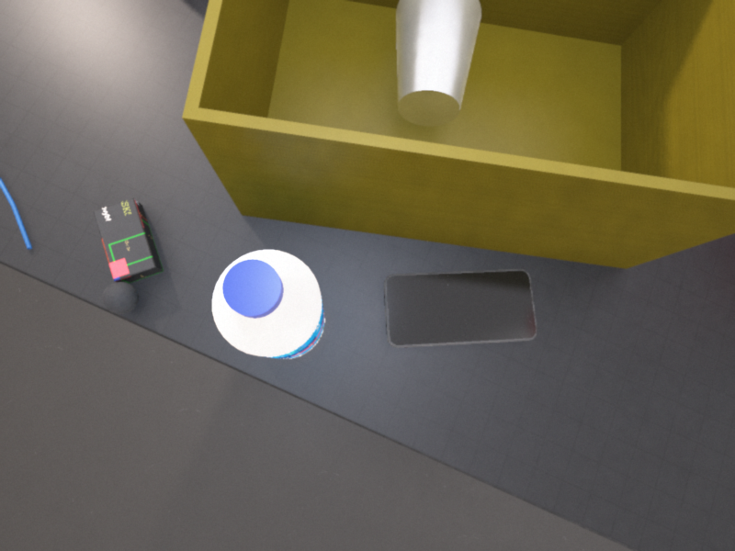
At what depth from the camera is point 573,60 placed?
480 millimetres

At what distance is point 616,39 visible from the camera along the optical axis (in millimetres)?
481

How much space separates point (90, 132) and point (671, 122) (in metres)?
0.536

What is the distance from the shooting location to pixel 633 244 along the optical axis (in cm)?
37.0

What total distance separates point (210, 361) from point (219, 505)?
0.333m

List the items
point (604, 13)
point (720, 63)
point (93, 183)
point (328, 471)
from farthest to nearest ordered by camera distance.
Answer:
point (328, 471) → point (604, 13) → point (93, 183) → point (720, 63)

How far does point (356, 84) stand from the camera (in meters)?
0.455

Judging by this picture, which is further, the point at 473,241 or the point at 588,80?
the point at 588,80

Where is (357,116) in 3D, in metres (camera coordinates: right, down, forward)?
(-0.010, -0.161, 0.448)

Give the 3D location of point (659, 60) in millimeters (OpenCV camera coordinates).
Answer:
(276, -204, 420)

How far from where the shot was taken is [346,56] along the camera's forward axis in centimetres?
46.0

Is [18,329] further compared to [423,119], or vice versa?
[18,329]

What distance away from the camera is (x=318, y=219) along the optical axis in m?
0.404

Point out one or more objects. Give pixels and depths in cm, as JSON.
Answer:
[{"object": "box", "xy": [128, 241], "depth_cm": 38.8}, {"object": "cup", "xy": [434, 57], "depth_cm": 38.4}, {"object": "phone", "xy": [458, 308], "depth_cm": 41.1}, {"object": "bottle", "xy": [261, 297], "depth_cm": 22.8}]

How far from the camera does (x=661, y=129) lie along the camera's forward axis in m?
0.403

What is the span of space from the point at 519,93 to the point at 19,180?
497mm

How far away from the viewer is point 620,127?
468mm

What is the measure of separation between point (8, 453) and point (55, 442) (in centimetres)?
10.3
